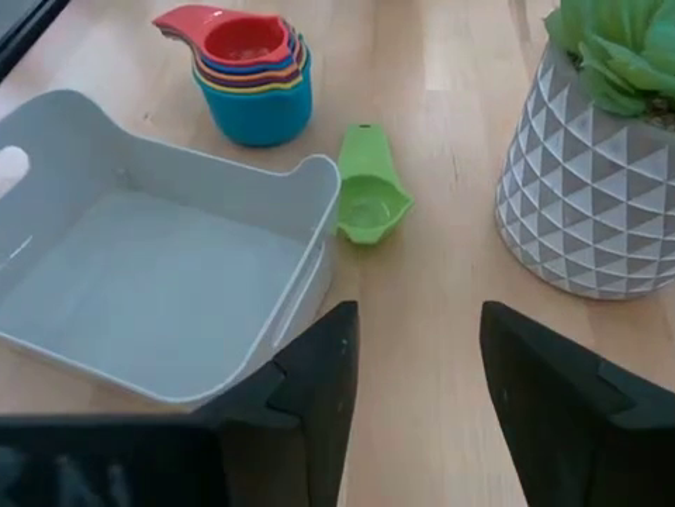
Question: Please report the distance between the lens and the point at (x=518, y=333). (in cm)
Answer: 8.4

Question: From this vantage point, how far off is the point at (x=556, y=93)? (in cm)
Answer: 20.4

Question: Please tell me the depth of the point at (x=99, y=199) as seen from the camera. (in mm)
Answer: 331

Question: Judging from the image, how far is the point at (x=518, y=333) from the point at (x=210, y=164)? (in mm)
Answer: 233

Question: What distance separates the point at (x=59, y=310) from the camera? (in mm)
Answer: 282

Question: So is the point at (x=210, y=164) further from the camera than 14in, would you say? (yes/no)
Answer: No.

